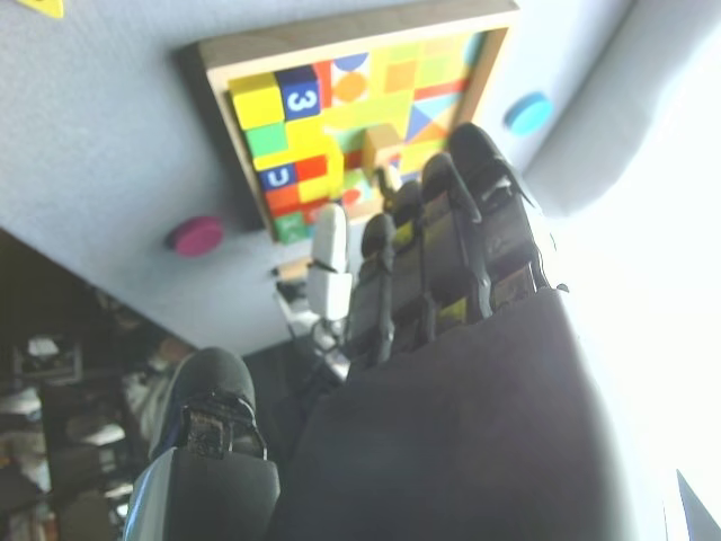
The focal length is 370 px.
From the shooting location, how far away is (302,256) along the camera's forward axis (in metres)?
0.471

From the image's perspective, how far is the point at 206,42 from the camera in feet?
0.669

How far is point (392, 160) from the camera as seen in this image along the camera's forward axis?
1.023 ft

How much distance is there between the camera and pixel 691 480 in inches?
20.71

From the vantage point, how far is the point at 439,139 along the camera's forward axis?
352mm

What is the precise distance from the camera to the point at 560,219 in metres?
0.575

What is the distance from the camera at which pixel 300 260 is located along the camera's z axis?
0.475m

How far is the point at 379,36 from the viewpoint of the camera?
0.711 feet

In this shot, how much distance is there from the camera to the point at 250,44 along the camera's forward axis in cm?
20.6
